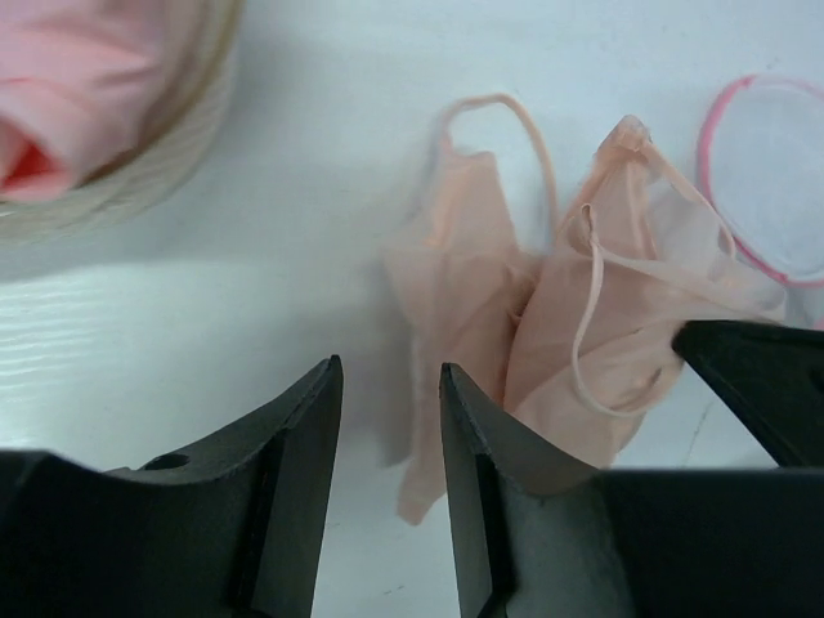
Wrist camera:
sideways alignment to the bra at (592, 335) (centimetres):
right by 6.7
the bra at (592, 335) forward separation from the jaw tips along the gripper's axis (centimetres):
2.1
